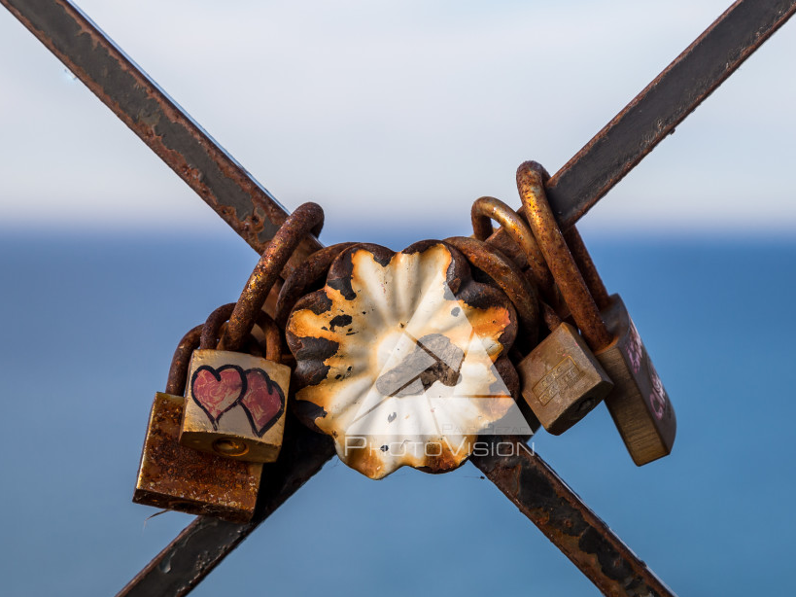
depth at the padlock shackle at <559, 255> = 425 mm
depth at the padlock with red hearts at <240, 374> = 425 mm
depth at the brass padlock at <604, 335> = 431 mm
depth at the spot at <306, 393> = 442 mm
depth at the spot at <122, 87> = 446 mm
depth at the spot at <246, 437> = 420 mm
